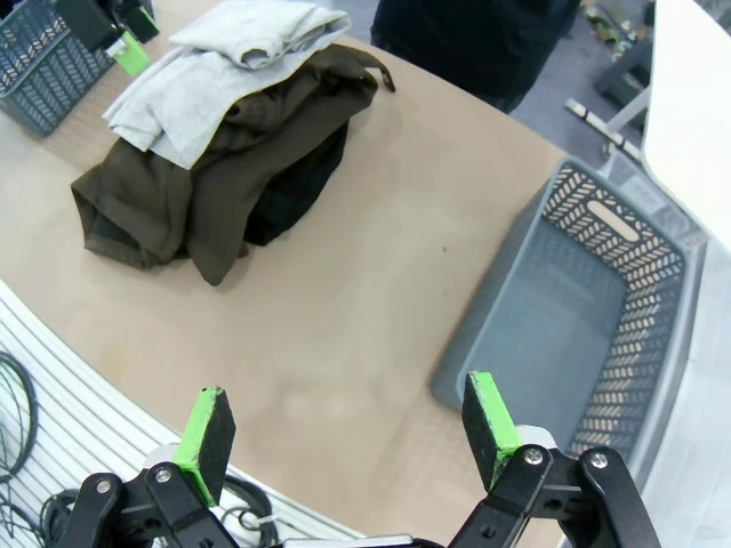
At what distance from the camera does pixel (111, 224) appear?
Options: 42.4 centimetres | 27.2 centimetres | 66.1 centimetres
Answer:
42.4 centimetres
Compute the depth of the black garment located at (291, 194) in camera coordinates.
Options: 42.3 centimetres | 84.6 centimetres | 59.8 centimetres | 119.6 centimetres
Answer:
42.3 centimetres
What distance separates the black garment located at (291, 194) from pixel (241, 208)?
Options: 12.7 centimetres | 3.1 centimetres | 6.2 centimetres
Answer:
6.2 centimetres
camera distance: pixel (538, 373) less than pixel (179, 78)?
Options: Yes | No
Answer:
No
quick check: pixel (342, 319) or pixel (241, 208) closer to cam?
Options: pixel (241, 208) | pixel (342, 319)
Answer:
pixel (241, 208)
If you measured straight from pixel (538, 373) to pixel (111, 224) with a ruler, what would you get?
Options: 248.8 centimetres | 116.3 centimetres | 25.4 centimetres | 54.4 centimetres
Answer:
54.4 centimetres
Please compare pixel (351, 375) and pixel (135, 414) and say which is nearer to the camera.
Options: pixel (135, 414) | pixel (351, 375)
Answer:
pixel (351, 375)
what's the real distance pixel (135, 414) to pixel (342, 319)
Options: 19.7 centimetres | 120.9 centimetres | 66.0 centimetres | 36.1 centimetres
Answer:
36.1 centimetres
